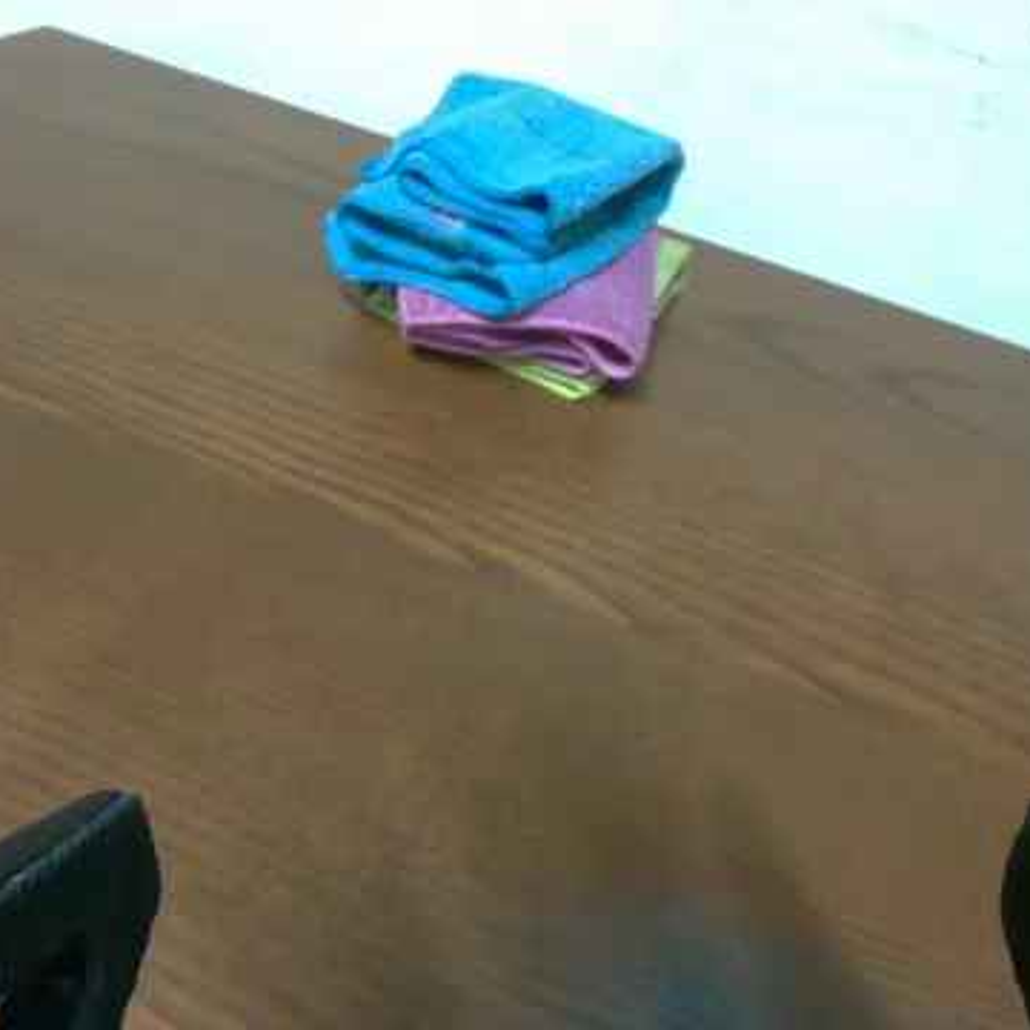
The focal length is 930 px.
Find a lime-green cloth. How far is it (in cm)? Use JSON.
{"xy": [373, 296], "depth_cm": 43.0}
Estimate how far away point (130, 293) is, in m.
0.41
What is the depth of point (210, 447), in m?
0.35
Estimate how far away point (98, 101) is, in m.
0.56
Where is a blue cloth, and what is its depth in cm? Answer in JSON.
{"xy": [519, 187], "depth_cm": 38.3}
